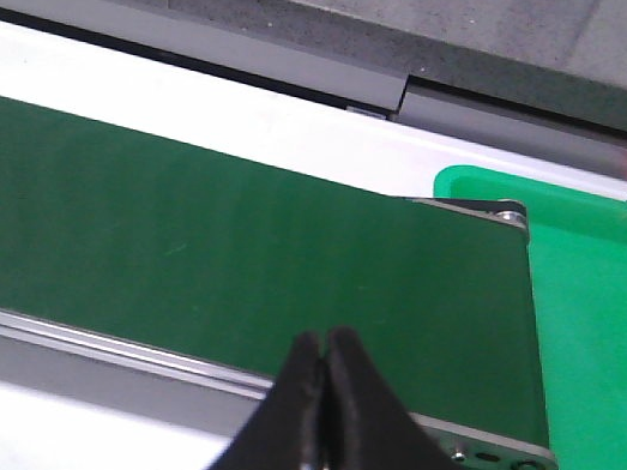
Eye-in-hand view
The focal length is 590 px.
Report the depth value at pixel x=573, y=76. Report lengths in meters.
approximately 0.483 m

Which one is deeper in the image, pixel x=19, y=192 or pixel x=194, y=95?
pixel x=194, y=95

Tell which is farther away: pixel x=532, y=341 or pixel x=306, y=78.
pixel x=306, y=78

Quick one: pixel x=277, y=102 or pixel x=330, y=445, which is farther out from the camera?
pixel x=277, y=102

Using depth, how far is pixel x=532, y=341 from pixel x=194, y=95 in meters?
approximately 0.354 m

